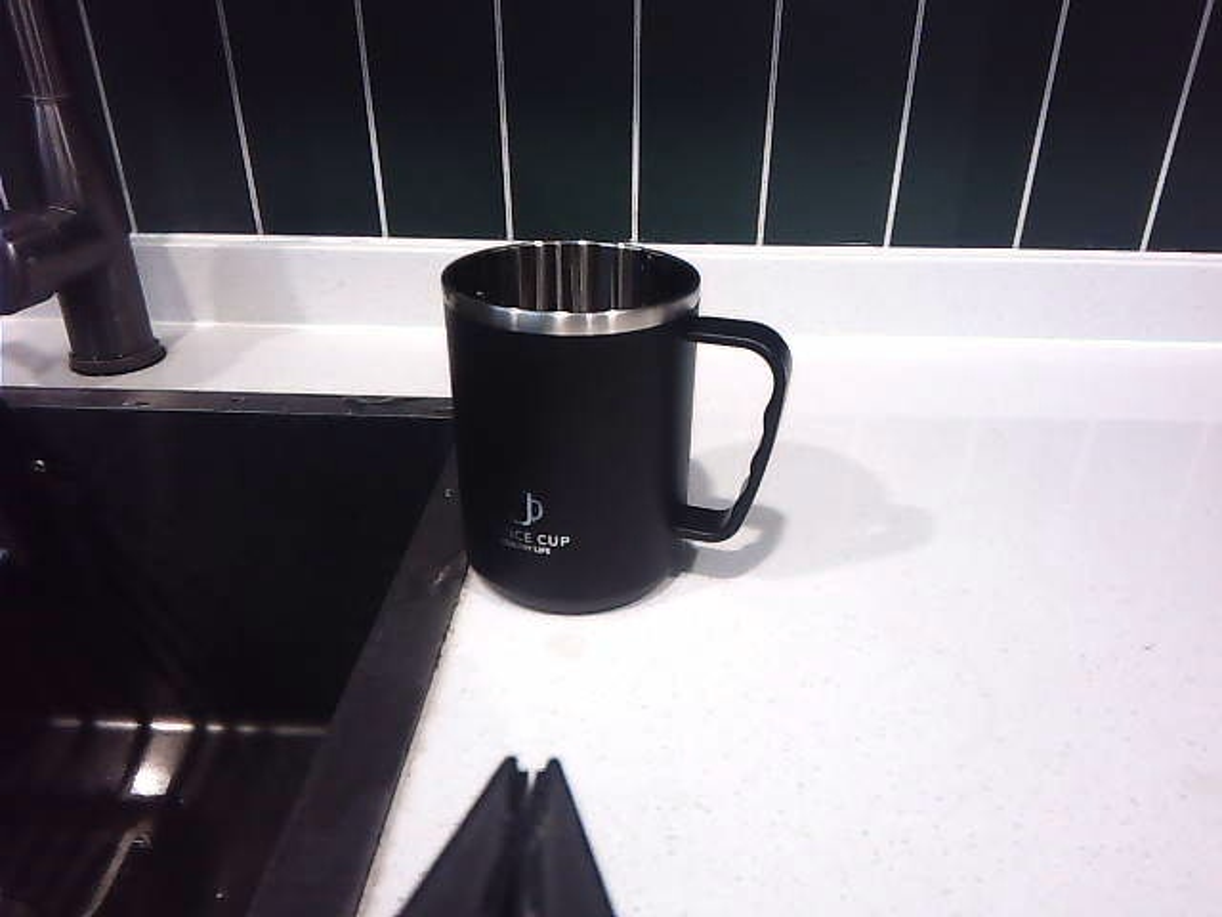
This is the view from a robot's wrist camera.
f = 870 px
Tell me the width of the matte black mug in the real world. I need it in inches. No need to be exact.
4
